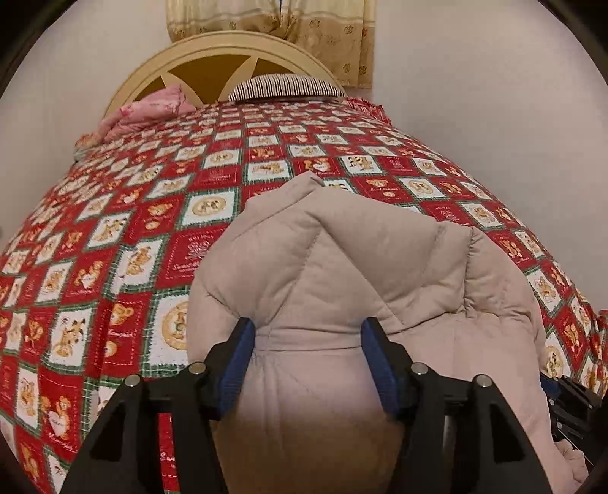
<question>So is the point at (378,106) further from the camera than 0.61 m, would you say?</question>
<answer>Yep.</answer>
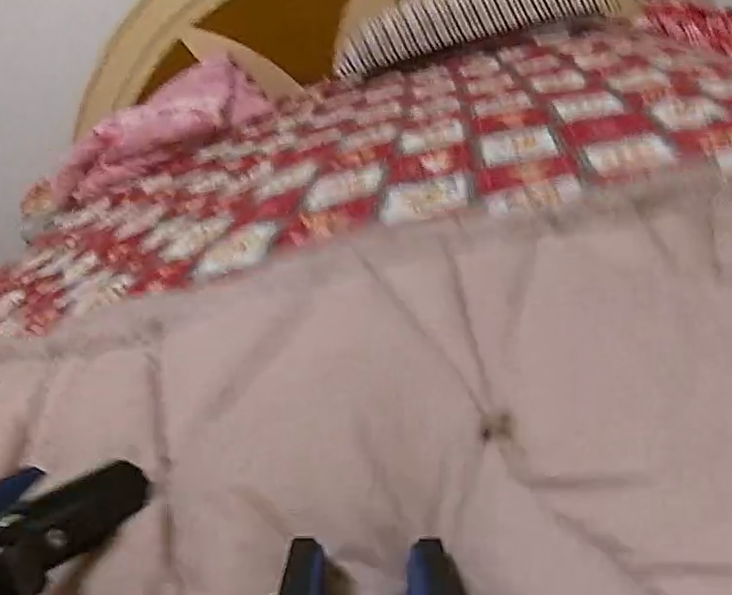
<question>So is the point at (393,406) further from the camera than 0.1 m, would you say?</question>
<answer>Yep.</answer>
